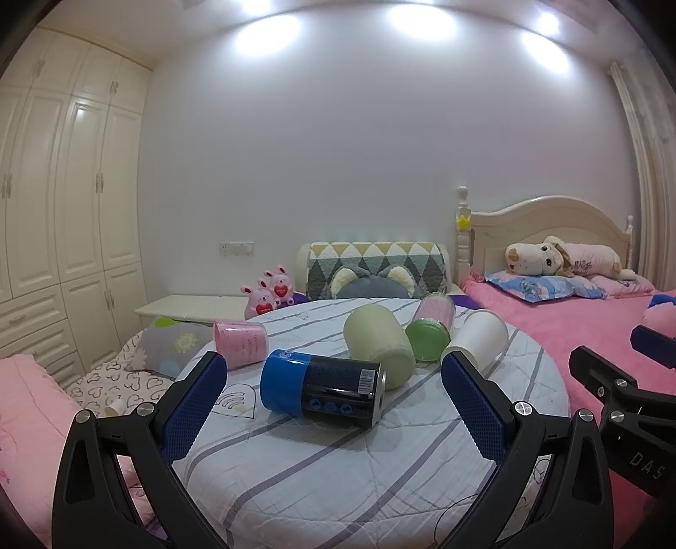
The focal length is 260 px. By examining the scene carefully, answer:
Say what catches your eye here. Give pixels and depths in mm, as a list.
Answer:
- white paper cup [475, 340]: 261 mm
- striped cloth [338, 477]: 157 mm
- white nightstand [190, 304]: 1421 mm
- pale green cup [378, 344]: 273 mm
- pink cup [241, 344]: 311 mm

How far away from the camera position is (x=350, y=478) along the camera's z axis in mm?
156

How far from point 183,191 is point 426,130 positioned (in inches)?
60.58

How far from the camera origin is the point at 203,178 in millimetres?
1424

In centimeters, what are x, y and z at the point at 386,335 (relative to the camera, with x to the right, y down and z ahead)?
(6.1, 6.6, 28.4)

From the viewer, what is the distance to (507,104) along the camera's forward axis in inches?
40.56

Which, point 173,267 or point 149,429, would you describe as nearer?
point 149,429

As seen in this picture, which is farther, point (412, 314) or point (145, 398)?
point (145, 398)

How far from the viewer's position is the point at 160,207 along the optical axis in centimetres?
152.7

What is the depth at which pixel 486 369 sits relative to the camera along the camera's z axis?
0.275m

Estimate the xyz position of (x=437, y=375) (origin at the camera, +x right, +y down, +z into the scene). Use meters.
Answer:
(0.131, 0.123, 0.292)

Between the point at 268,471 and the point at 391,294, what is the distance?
0.934 metres

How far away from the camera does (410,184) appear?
125.6 cm

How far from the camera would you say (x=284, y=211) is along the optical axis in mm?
1394

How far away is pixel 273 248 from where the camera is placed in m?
1.454

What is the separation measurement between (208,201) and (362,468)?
1644 mm

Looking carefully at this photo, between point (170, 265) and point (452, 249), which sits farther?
point (170, 265)

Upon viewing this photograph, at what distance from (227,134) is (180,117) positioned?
498 mm
